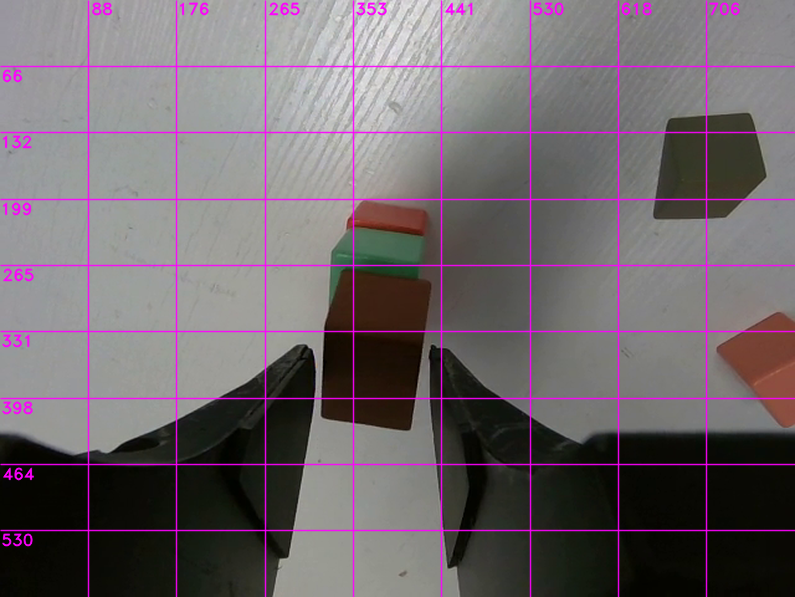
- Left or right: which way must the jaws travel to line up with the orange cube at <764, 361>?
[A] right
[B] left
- [A]
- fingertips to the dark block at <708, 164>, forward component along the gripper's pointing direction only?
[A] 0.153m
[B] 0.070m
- [B]
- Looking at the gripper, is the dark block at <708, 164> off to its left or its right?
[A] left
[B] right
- [B]
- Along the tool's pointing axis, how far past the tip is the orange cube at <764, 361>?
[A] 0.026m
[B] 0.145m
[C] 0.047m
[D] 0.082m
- [A]
